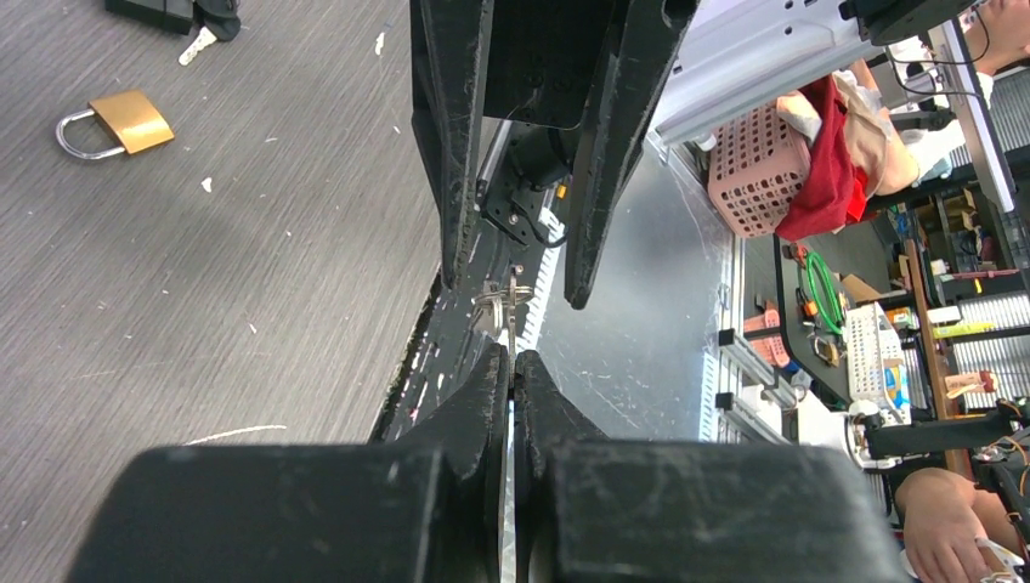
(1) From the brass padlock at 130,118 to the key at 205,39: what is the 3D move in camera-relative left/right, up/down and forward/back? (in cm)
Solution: right 1 cm, then up 8 cm, then forward 6 cm
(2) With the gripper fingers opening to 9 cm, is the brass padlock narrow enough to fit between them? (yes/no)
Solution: yes
